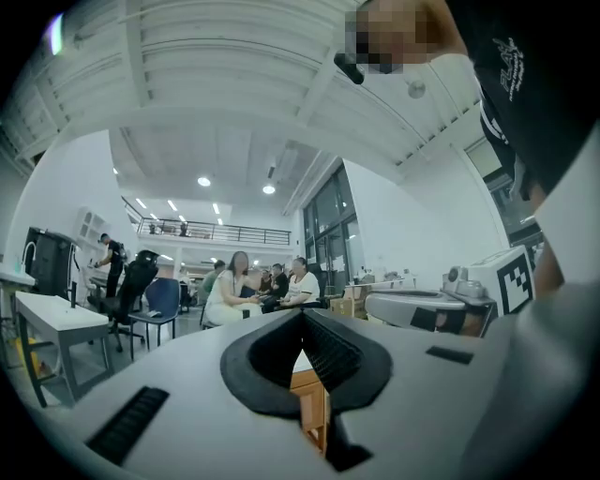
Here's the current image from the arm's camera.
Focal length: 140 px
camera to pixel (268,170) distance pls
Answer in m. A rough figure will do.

4.58

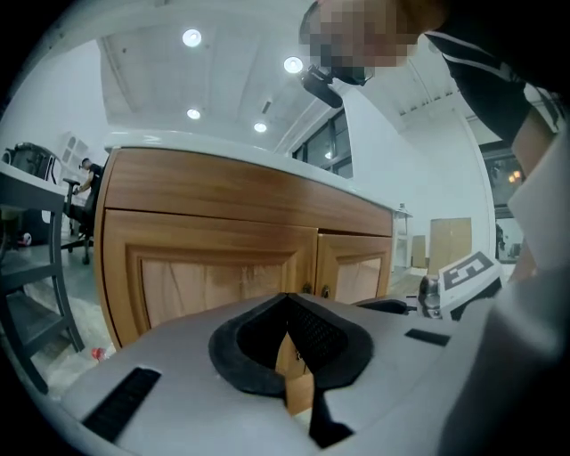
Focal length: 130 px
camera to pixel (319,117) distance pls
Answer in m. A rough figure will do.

3.70

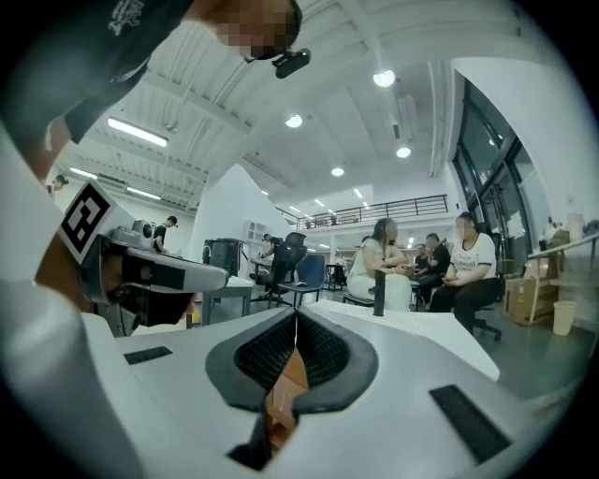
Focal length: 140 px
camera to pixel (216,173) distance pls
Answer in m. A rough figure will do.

2.64

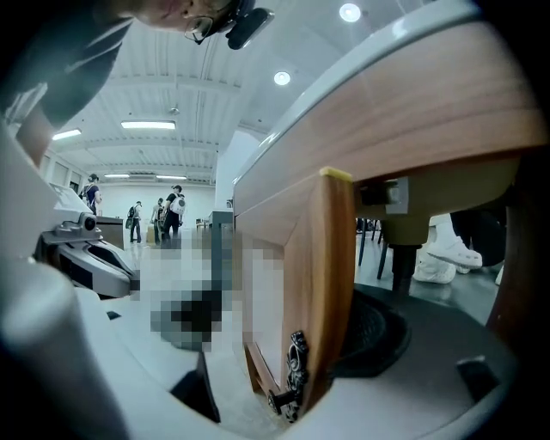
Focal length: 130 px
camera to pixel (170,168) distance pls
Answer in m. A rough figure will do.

3.75

